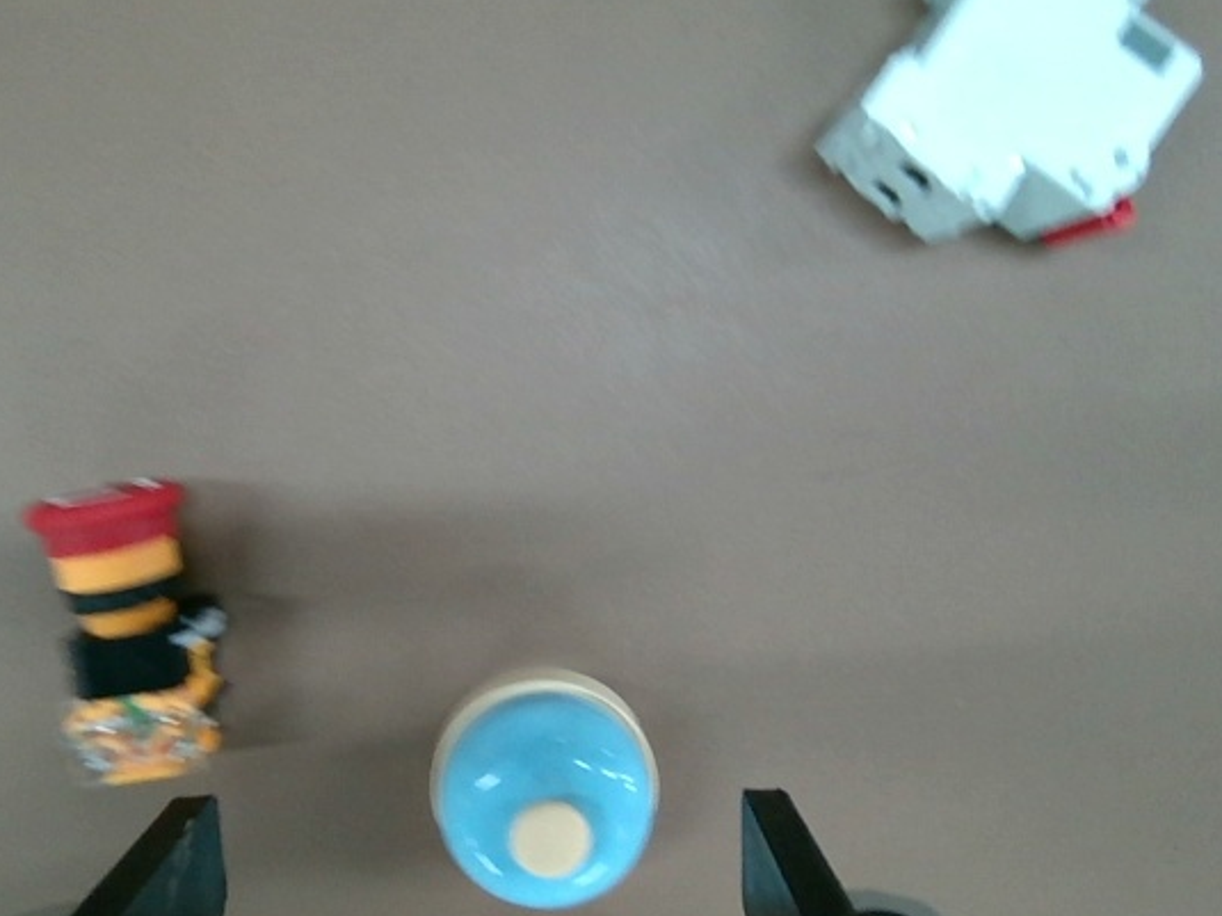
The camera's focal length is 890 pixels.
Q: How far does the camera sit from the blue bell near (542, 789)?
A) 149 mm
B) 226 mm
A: B
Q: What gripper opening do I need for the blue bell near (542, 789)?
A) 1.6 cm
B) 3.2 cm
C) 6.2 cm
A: C
